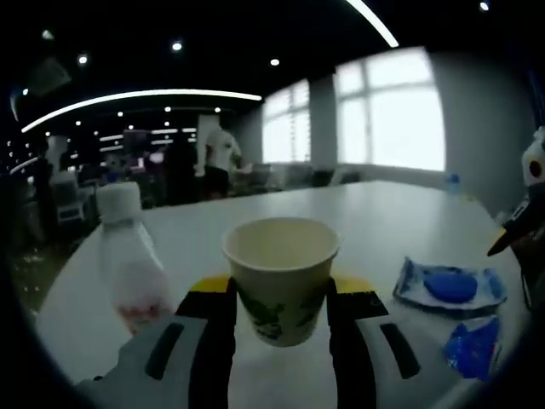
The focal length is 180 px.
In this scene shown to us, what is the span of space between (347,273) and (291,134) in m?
3.66

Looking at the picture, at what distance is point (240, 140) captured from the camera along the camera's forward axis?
5.56m

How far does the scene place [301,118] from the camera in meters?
3.32

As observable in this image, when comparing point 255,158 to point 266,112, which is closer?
point 266,112

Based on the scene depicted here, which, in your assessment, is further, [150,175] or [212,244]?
[150,175]

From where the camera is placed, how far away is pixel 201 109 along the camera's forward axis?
4738mm

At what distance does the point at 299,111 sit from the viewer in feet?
10.88

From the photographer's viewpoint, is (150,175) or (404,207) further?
(150,175)

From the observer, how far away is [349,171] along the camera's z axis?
264.7cm

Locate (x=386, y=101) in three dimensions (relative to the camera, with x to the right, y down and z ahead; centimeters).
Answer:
(147.1, -135.4, 190.6)

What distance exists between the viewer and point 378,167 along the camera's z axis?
88.10 inches

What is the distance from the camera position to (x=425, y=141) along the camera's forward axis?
1.59 metres

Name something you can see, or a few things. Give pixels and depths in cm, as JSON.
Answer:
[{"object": "paper cup", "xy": [281, 277], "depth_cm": 7.5}]

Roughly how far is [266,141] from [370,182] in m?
3.27

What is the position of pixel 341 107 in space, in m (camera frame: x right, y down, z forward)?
(0.999, -1.498, 2.549)

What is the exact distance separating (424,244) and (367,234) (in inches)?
6.42

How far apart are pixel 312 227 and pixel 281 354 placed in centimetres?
13.9

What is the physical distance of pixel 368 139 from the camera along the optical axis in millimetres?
2297
